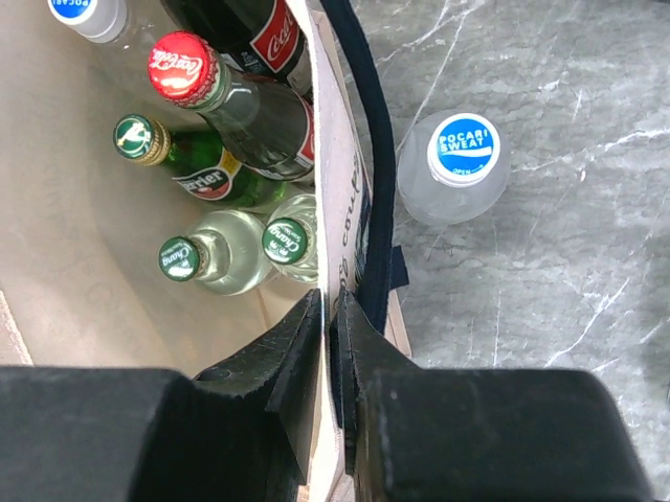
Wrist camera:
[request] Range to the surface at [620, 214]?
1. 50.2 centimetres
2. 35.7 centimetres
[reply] 2. 35.7 centimetres
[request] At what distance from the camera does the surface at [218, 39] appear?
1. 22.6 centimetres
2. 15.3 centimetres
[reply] 1. 22.6 centimetres
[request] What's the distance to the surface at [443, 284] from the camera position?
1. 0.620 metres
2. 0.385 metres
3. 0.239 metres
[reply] 2. 0.385 metres
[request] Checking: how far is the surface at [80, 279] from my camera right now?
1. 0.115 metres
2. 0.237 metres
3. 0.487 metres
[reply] 2. 0.237 metres
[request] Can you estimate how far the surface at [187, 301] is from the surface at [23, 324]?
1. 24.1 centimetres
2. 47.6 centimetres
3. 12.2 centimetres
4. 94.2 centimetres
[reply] 3. 12.2 centimetres
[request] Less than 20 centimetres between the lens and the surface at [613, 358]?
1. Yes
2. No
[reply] 2. No
